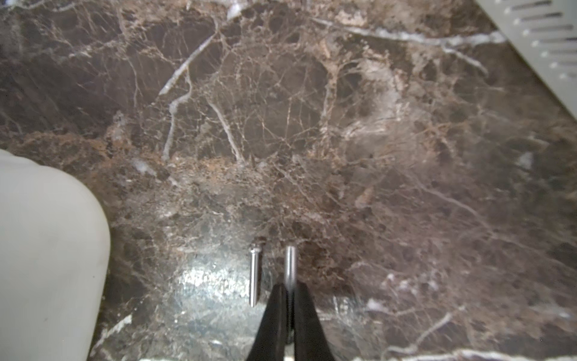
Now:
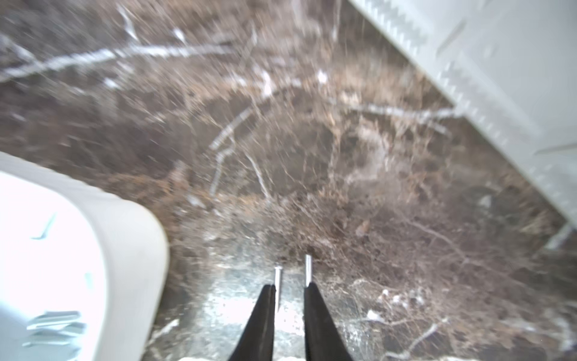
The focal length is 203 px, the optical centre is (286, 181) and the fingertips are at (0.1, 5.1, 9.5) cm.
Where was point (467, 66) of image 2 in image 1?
out of view
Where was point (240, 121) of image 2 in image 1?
[198, 53]
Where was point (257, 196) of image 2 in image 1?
[225, 158]
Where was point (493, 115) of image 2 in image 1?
[549, 39]
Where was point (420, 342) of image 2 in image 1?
[430, 334]
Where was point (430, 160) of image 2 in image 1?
[457, 106]
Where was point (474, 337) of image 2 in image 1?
[496, 327]
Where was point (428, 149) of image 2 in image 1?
[456, 91]
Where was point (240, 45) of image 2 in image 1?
out of view
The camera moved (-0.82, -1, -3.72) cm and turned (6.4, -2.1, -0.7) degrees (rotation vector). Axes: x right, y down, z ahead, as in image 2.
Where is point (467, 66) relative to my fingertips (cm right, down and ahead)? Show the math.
Same point in image 1: out of view, so can't triangulate
Depth by eye: about 11.9 cm
Right of the camera: about 10.7 cm
Down from the camera: about -6.3 cm
From the fingertips = (right, down, depth) - fingertips = (10.7, -6.3, 11.9) - (0.1, 5.1, 9.5) = (10.6, -11.4, 2.4) cm
Between the fingers? no
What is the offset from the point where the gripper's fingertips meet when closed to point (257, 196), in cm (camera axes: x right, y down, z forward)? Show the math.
Same point in image 1: (225, 158)
Lens distortion: small
Corrected for the turn = (225, 158) rotated by (-6.4, 2.1, 0.7) degrees = (234, 180)
Parallax in x = 234 - 257 = -23 px
Pixels from centre = 234 - 286 = -52 px
Depth = (focal length * move right - pixels from centre * move ahead) / parallax = (203 * (-0.82) - (-52) * (-3.72)) / (-23) = (-166.46 - 193.44) / (-23) = -359.9 / (-23) = 15.6 cm
Right of the camera = (x - centre x) * depth / focal length = (257 - 286) * 15.6 / 203 = -2.2 cm
Down from the camera = (y - centre y) * depth / focal length = (196 - 181) * 15.6 / 203 = 1.2 cm
From the fingertips = (right, down, depth) - fingertips = (-2.2, 1.2, 15.6) - (0.1, 5.1, 9.5) = (-2.3, -3.9, 6.1) cm
Between the fingers? no
